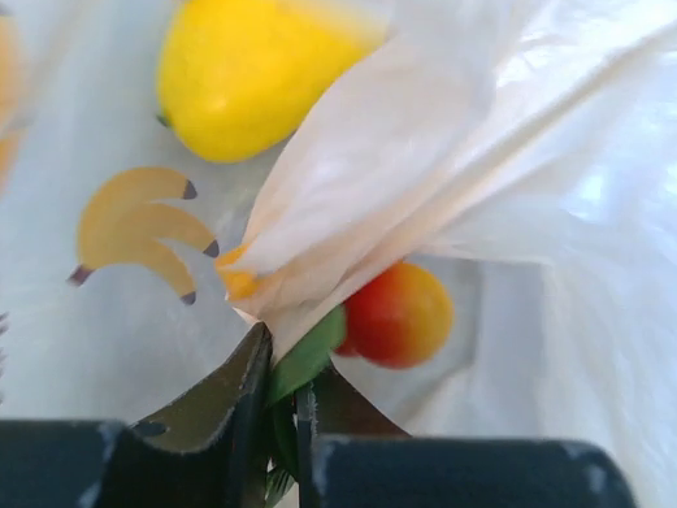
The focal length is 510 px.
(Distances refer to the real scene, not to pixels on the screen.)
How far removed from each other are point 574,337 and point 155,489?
0.176 metres

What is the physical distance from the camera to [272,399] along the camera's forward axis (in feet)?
0.336

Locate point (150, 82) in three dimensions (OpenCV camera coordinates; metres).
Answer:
(-0.080, -0.073, 0.214)

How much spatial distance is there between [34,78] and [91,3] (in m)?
0.041

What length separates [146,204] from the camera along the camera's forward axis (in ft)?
0.667

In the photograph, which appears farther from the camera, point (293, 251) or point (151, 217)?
point (151, 217)

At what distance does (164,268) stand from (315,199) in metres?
0.096

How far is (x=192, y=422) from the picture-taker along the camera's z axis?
0.077m

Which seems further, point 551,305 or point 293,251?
point 551,305

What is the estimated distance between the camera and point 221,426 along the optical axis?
2.86 inches

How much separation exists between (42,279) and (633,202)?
0.736ft

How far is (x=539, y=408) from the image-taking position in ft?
0.587

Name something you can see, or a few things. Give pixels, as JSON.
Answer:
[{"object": "fruit", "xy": [238, 60]}, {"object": "plastic bag", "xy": [452, 131]}]

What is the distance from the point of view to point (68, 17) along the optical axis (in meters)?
0.214

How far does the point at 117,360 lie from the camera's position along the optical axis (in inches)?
7.37

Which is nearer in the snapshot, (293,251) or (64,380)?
(293,251)

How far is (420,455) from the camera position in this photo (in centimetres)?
3.2

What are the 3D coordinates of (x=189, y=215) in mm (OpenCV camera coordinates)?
(-61, -16, 204)
